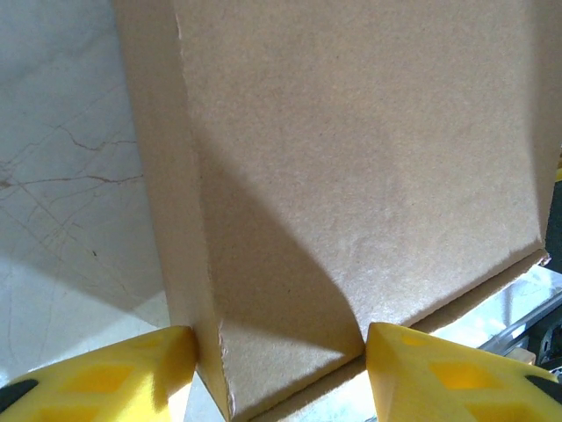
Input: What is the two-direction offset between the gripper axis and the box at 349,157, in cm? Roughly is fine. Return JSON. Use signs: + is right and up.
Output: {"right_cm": 2, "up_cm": 5}
